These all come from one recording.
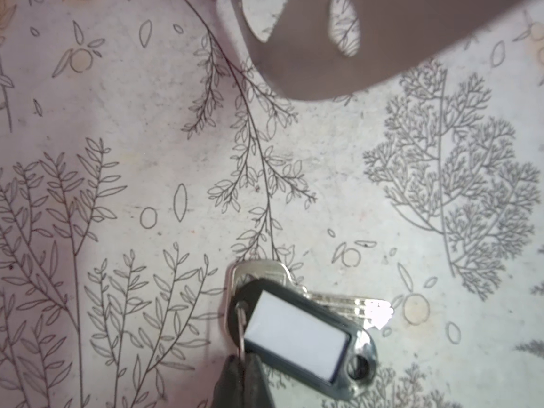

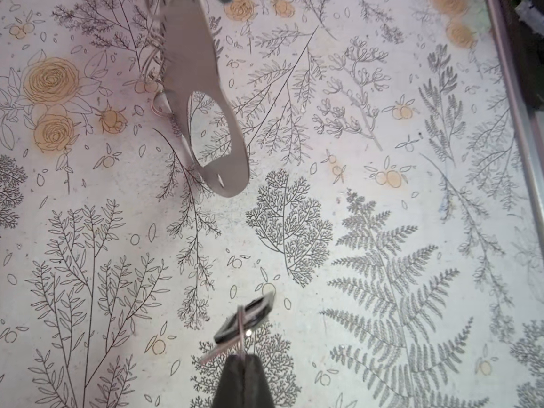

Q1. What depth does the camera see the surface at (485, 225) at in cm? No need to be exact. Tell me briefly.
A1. It's roughly 25 centimetres from the lens.

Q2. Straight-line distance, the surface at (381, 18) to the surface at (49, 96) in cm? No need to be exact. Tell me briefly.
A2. I get 28 centimetres.

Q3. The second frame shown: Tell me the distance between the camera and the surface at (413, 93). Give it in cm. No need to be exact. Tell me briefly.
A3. The surface at (413, 93) sits about 27 centimetres away.

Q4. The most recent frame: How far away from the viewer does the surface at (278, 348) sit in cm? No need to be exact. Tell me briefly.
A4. It's roughly 20 centimetres from the lens.

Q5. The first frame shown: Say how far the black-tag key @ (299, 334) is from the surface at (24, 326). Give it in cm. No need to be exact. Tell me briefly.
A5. roughly 9 centimetres

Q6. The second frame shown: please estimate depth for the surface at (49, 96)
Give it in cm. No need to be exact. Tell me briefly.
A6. It's about 21 centimetres away.

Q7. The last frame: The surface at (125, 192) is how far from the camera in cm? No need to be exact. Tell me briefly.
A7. 20 centimetres.

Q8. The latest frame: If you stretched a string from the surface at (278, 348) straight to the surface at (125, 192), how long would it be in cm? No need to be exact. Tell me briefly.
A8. About 14 centimetres, straight-line.

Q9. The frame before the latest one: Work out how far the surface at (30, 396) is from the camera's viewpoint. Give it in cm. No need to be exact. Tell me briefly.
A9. Roughly 9 centimetres from the viewpoint.

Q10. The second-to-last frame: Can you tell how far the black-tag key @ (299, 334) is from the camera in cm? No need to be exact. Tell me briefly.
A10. Its depth is about 10 centimetres.

